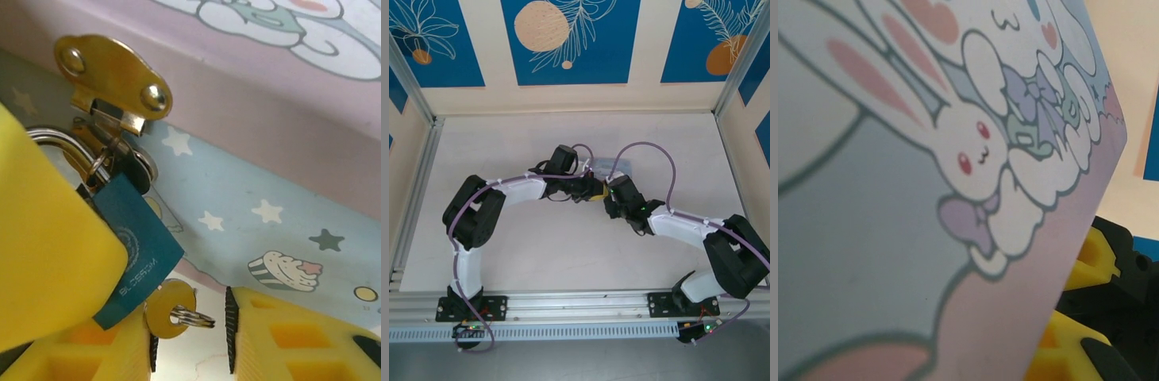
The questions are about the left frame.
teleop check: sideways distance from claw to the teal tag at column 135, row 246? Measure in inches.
Left: 0.5 inches.
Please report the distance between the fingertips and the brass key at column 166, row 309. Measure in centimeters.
2.3 centimeters.
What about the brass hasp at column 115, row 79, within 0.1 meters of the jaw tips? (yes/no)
Yes.
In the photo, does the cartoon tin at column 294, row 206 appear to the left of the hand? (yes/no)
No.
